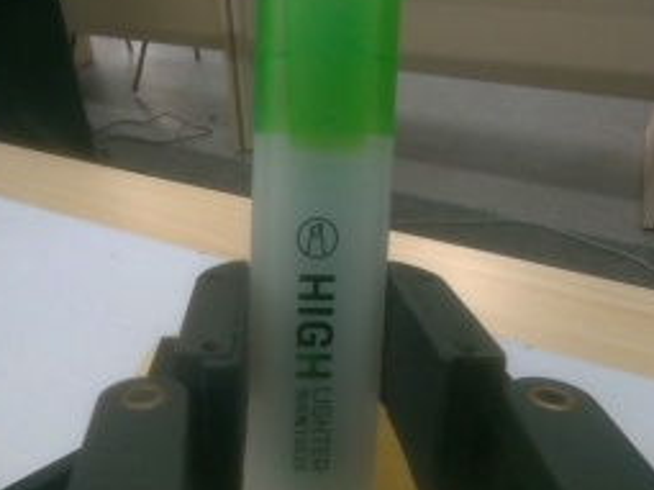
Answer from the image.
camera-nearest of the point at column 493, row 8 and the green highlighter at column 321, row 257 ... The green highlighter at column 321, row 257.
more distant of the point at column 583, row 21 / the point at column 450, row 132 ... The point at column 450, row 132.
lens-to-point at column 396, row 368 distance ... 0.09 m.
